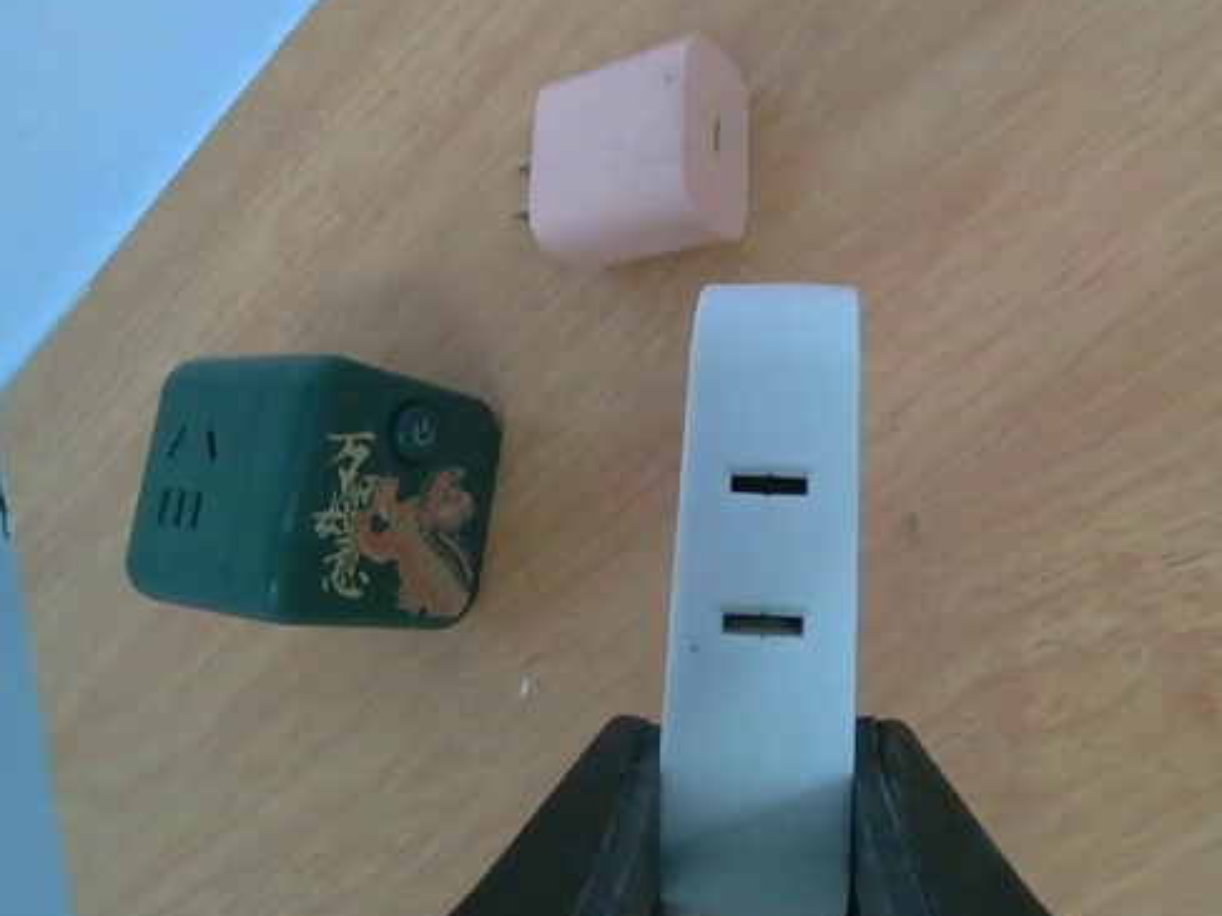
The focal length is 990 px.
Question: Not the length, the width: how wide is the pink adapter?
Answer: 0.05 m

Question: So how far away from us is the pink adapter in this picture?
Answer: 0.21 m

Question: Can the hand, opened 0.05 m, get around the dark green cube socket?
Answer: no

Question: farther from camera: the dark green cube socket or the white plug block?
Answer: the dark green cube socket

Question: Report the point-to-point distance between the pink adapter located at column 641, row 149 and the dark green cube socket located at column 309, row 488.
Answer: 0.10 m

